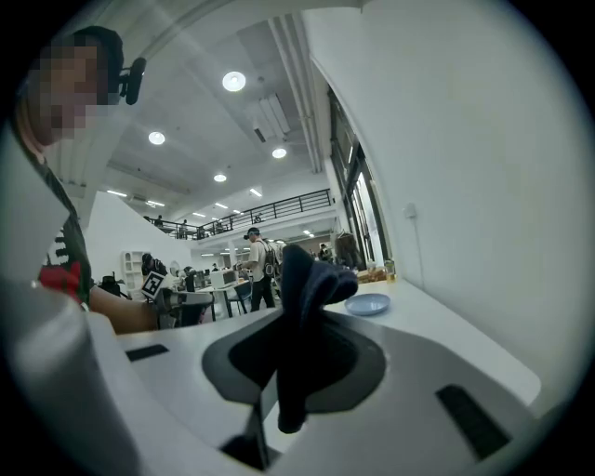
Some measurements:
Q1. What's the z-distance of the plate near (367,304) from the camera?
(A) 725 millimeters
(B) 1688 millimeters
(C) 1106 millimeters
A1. (A) 725 millimeters

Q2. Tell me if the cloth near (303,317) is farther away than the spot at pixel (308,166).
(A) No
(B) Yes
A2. (A) No

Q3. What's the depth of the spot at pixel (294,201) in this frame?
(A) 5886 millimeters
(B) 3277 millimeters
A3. (A) 5886 millimeters

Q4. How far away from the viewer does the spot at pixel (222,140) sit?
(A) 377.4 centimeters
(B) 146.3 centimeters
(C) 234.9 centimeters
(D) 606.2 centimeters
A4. (A) 377.4 centimeters

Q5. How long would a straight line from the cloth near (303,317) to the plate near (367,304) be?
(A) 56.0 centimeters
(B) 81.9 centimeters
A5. (B) 81.9 centimeters

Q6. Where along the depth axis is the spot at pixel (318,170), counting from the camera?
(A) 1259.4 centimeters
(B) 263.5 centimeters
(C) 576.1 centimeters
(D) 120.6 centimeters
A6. (C) 576.1 centimeters

